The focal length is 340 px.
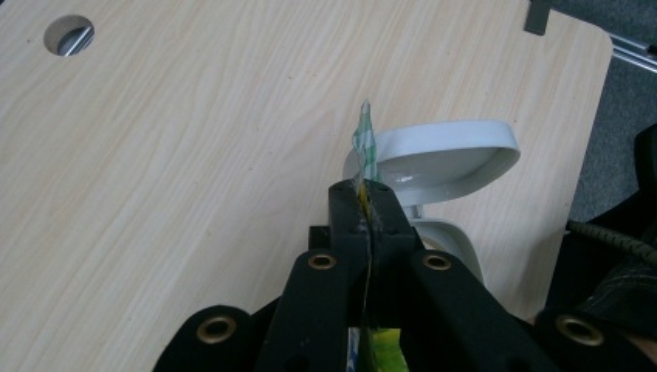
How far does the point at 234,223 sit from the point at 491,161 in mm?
213

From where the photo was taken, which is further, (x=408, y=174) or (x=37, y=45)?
(x=37, y=45)

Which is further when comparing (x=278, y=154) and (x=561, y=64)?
(x=561, y=64)

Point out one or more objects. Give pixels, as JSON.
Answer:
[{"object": "thin green-checked seal", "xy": [366, 140]}]

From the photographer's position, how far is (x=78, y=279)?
27.8 centimetres

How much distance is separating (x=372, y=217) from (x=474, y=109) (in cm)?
28.6

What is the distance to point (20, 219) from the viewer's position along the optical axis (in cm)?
29.0

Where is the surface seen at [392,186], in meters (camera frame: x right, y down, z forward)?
(0.034, 0.000, 0.180)

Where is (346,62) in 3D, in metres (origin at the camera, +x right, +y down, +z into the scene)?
(0.018, -0.124, 0.338)

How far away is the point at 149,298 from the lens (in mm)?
276

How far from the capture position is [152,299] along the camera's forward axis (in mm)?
275

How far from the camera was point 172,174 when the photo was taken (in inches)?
11.96

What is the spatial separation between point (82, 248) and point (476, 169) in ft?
1.026

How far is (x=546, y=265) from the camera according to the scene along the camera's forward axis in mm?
292

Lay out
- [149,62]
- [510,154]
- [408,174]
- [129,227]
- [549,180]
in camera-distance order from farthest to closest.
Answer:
[149,62] > [549,180] > [129,227] > [408,174] > [510,154]

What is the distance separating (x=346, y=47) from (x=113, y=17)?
0.243 metres

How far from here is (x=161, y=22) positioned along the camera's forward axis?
346 mm

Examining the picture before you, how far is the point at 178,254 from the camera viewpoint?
11.23 inches
